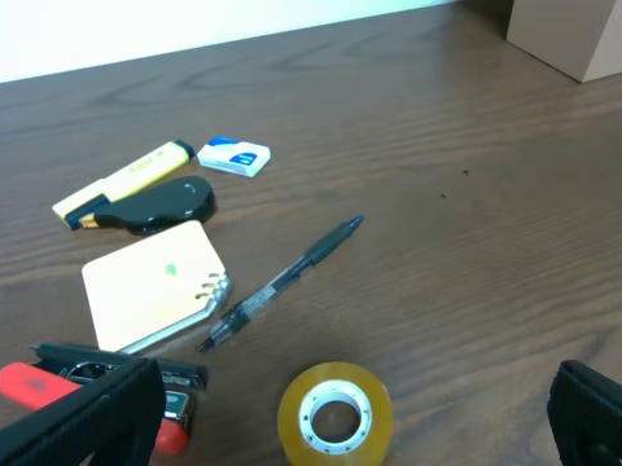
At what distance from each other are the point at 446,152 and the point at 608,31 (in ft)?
0.716

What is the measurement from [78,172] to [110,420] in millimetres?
362

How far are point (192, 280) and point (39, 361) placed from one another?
0.091m

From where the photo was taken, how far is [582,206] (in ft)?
1.004

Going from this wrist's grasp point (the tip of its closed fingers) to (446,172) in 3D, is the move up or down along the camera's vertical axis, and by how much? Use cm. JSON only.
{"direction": "up", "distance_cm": 8.5}

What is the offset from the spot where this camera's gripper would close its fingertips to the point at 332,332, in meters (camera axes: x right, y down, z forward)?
(0.005, 0.026, 0.159)

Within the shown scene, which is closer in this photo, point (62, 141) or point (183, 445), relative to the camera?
point (183, 445)

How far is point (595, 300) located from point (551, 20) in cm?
35.6

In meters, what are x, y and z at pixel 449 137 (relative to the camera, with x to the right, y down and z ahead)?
(0.130, -0.089, 0.382)

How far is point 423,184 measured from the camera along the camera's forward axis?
0.340 m

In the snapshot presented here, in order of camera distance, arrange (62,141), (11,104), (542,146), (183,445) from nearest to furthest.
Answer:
(183,445), (542,146), (62,141), (11,104)

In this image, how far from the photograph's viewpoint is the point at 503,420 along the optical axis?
0.678 ft

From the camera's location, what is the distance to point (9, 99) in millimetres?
501

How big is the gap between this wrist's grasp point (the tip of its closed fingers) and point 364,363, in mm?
150

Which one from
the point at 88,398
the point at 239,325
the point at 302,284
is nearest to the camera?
the point at 88,398

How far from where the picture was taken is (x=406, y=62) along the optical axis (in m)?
0.498

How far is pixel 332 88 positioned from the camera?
464mm

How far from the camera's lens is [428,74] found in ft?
1.552

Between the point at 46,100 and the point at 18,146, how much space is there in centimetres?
9.1

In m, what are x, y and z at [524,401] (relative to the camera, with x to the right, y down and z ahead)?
(0.113, 0.090, 0.211)

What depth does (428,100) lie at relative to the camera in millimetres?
432

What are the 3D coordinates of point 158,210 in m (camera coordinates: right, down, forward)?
(-0.110, -0.017, 0.321)

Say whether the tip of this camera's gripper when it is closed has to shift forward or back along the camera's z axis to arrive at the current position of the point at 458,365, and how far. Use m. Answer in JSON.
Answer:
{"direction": "forward", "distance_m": 0.135}

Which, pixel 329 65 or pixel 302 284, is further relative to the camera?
pixel 329 65

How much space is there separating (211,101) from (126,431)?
16.68 inches

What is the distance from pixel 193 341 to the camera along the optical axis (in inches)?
10.13

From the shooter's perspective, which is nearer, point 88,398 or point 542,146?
point 88,398
